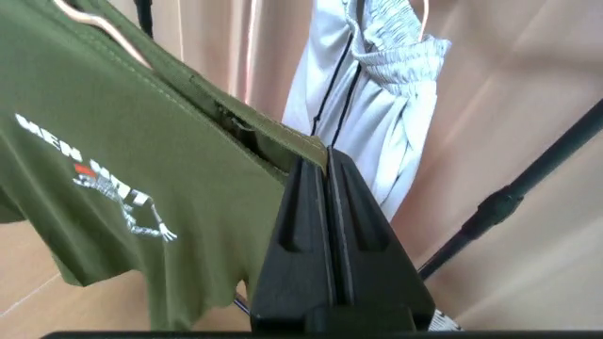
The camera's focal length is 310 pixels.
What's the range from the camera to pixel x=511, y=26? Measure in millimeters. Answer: 448
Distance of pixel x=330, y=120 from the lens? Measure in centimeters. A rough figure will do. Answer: 45
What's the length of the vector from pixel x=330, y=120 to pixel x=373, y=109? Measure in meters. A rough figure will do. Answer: 0.13
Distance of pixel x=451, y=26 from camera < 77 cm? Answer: Yes.
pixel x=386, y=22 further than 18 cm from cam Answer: Yes.
